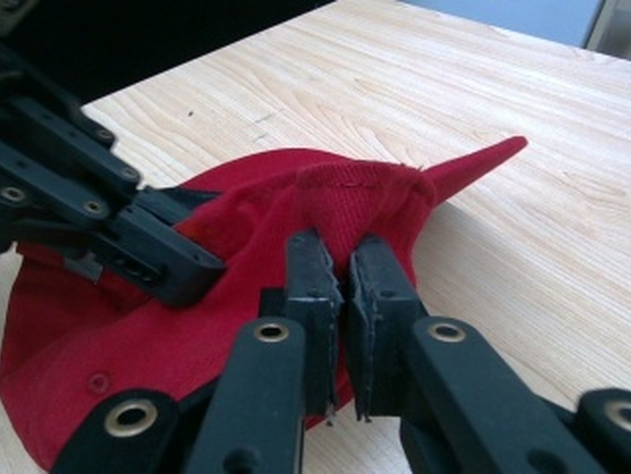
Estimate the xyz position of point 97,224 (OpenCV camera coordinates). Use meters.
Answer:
(-0.070, -0.004, 0.134)

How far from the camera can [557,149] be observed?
1.013 ft

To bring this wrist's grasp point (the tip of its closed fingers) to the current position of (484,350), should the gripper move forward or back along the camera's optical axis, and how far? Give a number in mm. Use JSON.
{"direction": "back", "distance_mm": 44}

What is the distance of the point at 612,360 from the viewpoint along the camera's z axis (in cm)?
19.9

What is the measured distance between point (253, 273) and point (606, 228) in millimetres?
221

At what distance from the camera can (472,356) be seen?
0.218ft

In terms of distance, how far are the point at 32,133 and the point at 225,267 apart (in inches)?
3.38

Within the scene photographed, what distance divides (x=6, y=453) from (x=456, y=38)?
487mm

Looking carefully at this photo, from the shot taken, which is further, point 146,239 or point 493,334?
point 493,334

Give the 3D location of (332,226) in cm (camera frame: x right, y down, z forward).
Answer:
(0.4, -0.3, 11.2)

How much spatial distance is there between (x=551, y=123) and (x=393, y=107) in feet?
0.39

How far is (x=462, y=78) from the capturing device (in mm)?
386

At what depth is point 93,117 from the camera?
1.208 feet

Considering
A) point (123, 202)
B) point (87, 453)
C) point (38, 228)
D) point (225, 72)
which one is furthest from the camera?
point (225, 72)

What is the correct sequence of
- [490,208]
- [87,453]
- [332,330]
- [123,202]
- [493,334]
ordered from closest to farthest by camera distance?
[87,453]
[332,330]
[123,202]
[493,334]
[490,208]

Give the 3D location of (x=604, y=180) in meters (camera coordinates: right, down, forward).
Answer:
(0.186, -0.036, 0.284)

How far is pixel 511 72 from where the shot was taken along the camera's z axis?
38.9 centimetres

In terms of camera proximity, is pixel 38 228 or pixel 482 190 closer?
pixel 38 228

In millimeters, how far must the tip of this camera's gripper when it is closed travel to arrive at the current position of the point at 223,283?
49

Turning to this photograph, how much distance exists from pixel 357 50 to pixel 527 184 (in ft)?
0.78

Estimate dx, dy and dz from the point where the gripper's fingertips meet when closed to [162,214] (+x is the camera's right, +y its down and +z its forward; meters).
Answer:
(-0.065, -0.018, 0.057)

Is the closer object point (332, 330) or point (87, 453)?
point (87, 453)

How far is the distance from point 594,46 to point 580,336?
1.39 m

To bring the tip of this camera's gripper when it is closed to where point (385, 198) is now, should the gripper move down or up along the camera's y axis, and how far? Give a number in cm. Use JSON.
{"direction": "up", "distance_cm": 1.9}

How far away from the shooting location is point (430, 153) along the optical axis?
31.1cm

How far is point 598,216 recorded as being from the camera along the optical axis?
0.858ft

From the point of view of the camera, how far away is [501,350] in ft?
0.67
